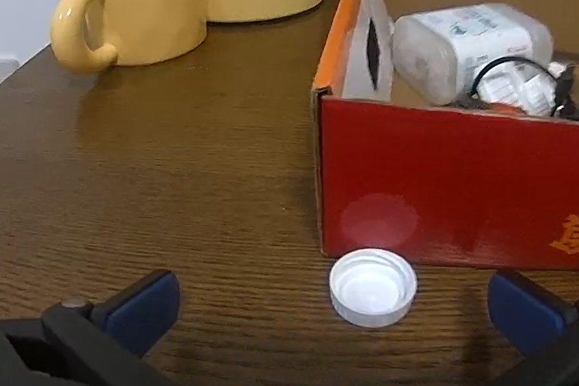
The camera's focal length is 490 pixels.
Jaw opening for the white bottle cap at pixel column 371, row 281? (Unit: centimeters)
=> Something like 2.9 centimeters.
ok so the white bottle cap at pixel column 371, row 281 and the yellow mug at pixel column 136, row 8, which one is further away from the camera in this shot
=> I'd go with the yellow mug.
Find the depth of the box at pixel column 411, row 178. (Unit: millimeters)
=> 154 millimeters or so.
